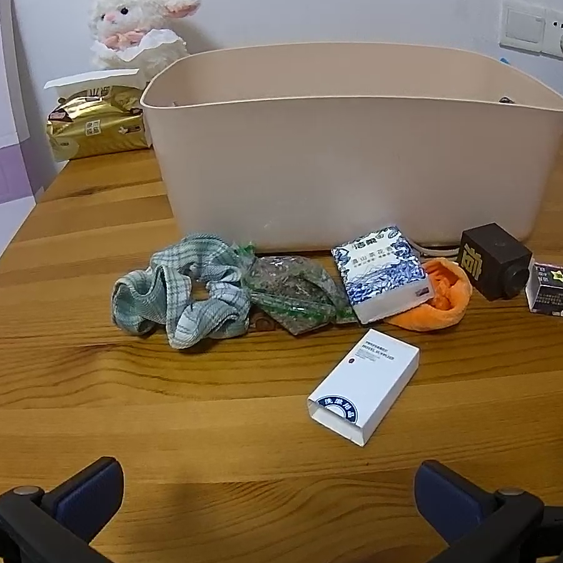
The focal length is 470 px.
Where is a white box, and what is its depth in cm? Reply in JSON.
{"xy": [358, 393], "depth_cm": 22.3}
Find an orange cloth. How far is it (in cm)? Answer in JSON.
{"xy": [452, 286], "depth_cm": 27.3}
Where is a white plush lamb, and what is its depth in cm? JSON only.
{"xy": [132, 7], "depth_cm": 47.6}
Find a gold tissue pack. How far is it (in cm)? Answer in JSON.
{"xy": [98, 114], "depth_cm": 48.6}
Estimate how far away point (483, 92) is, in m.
0.371
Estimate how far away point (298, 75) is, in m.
0.397
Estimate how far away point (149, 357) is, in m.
0.272
